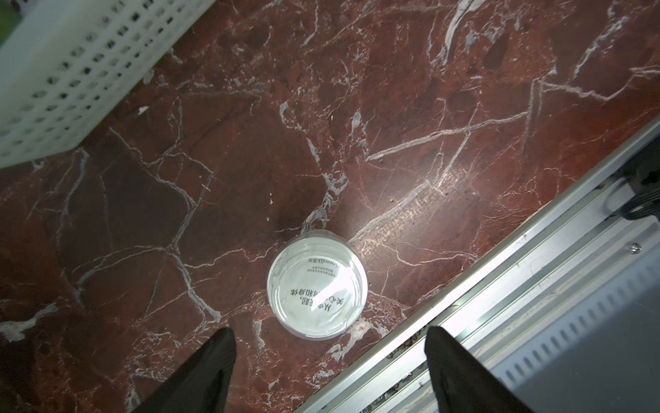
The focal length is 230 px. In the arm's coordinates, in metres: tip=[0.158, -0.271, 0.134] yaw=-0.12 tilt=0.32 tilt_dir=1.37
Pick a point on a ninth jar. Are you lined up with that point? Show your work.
Ninth jar: at (318, 286)
Where the gripper would land: (326, 266)
Offset right in the picture ≈ -0.006 m
Offset up in the picture ≈ -0.014 m
Picture right, in the arm's axes = (cos(yaw), sin(yaw)) = (cos(-0.12), sin(-0.12)) = (0.993, -0.120)
Picture up, in the arm's axes = (-sin(yaw), cos(yaw)) = (0.120, 0.993)
Move = offset right × picture right + offset up × picture up = -0.006 × (0.993, -0.120) + (-0.014) × (0.120, 0.993) = (-0.008, -0.013) m
Target = tip + move = (0.158, -0.271) + (-0.008, -0.013) = (0.150, -0.284) m
Length of the move = √((-0.008)² + (-0.013)²) = 0.015 m
Lined up (within 0.02 m)? 0.015 < 0.02, so yes
